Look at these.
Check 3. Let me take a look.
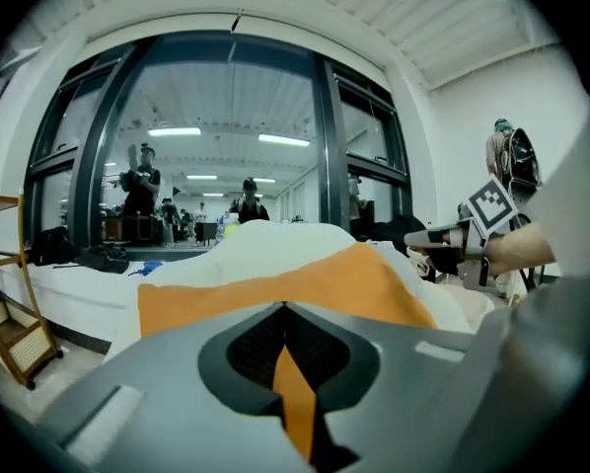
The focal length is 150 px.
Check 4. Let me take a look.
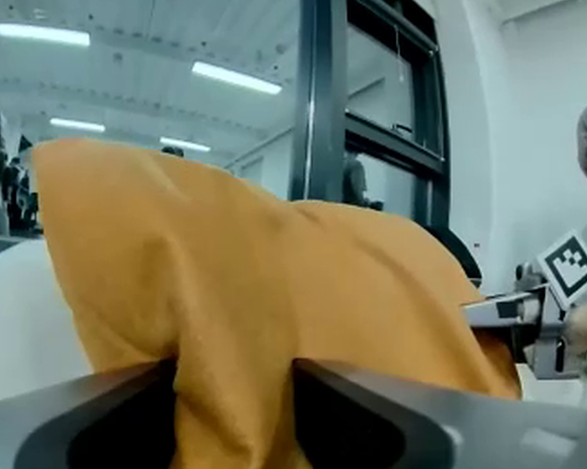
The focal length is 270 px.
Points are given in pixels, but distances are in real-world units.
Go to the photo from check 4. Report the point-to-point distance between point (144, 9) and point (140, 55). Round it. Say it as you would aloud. Three feet.
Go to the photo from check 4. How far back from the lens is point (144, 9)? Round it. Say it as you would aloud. Seven feet.
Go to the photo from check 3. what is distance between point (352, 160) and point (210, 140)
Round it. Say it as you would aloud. Thirteen feet.
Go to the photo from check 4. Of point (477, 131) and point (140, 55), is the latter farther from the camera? Yes.
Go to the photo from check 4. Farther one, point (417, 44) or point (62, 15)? Point (62, 15).
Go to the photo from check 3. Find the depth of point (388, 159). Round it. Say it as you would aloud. Four feet.
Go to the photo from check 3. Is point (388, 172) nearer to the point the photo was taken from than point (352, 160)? No.
